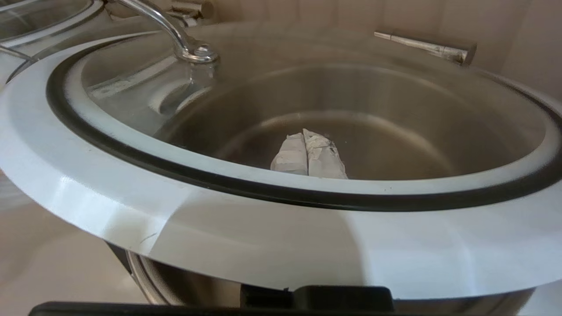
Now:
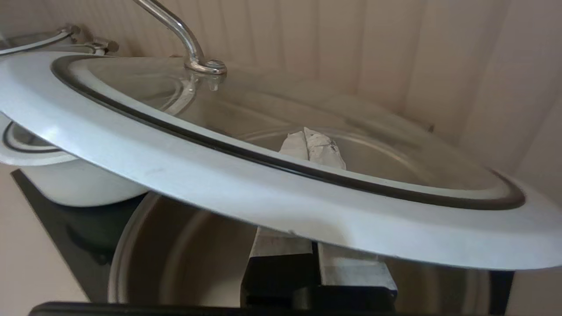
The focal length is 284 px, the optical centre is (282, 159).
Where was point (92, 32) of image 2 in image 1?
out of view
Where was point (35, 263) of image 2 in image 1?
[55, 214]
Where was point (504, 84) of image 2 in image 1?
out of view
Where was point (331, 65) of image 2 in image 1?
out of view
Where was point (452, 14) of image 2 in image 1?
out of view
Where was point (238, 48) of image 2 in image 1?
out of view
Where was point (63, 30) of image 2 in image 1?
out of view
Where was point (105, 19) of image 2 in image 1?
out of view
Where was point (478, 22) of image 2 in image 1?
out of view
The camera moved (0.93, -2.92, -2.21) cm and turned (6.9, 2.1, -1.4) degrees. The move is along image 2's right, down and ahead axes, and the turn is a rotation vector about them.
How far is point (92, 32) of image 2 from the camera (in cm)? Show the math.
In image 1: out of view, so can't triangulate
Estimated depth ≈ 97.1 cm
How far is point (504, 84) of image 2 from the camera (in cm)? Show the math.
In image 1: out of view, so can't triangulate
Estimated depth ≈ 32.3 cm
